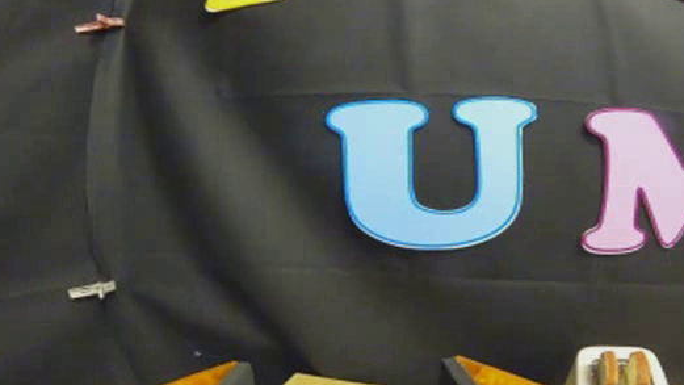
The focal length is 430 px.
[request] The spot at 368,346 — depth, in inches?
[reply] 28.1
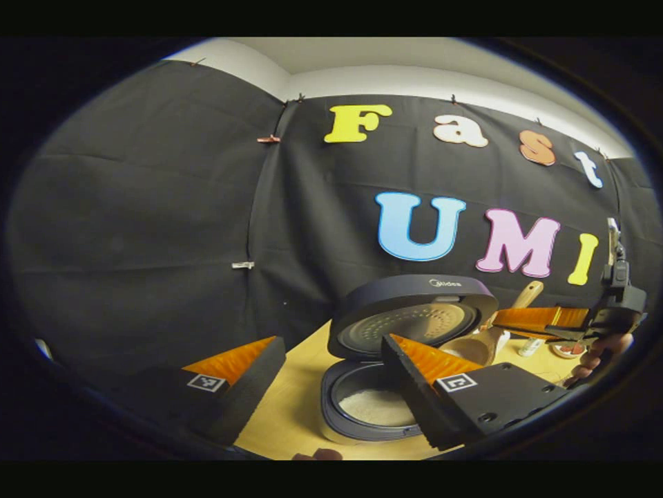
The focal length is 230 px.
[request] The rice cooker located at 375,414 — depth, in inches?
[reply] 11.9
